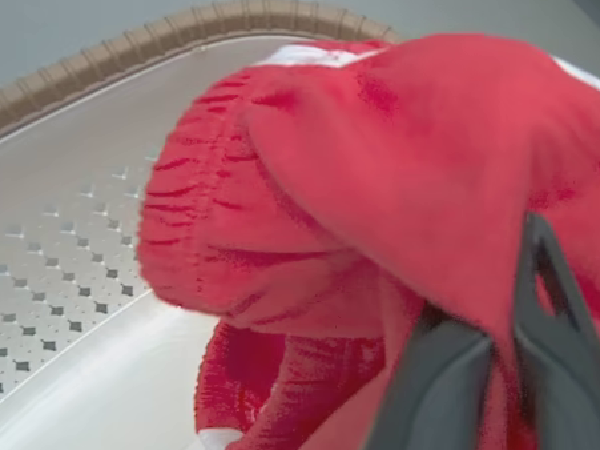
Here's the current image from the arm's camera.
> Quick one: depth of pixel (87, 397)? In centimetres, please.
33.1 cm
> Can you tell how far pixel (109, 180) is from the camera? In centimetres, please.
25.7 cm
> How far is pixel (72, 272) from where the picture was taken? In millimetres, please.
286 mm
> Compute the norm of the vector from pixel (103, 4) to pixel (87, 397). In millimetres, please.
218 mm
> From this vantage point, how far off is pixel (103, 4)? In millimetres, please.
408 mm
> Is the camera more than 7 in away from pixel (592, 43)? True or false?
True
